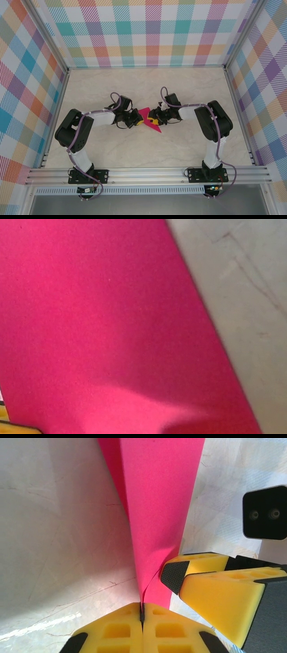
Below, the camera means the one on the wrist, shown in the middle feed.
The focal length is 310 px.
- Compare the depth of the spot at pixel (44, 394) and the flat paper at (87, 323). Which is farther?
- The spot at pixel (44, 394)
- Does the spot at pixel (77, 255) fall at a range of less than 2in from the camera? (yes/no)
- No
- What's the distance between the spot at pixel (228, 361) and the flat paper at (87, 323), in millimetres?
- 46mm
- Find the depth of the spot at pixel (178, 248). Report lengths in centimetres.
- 6.8cm
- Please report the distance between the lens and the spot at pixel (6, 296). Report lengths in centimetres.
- 12.2cm
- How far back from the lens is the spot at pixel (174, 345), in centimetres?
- 7.8cm
